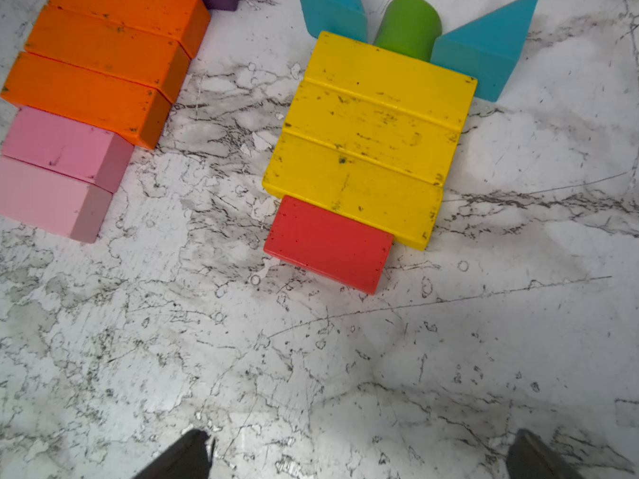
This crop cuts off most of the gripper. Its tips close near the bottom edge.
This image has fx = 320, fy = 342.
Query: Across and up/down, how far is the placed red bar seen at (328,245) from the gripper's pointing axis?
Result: 1.8 centimeters to the left and 2.8 centimeters up.
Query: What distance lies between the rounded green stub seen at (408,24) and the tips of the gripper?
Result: 19.7 centimeters.
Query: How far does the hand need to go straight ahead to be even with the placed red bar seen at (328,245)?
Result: 8.7 centimeters.
